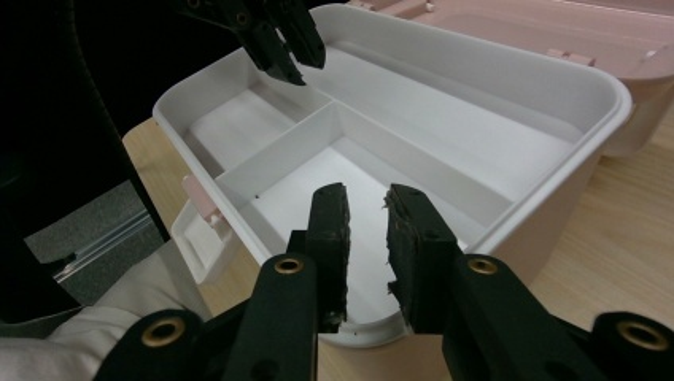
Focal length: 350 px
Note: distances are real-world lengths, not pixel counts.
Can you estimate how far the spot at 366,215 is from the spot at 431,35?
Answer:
Approx. 11.7 centimeters.
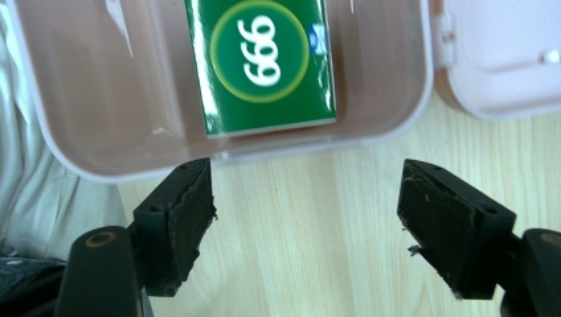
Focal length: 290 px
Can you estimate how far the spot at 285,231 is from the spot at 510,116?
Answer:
Approx. 18.3 centimeters.
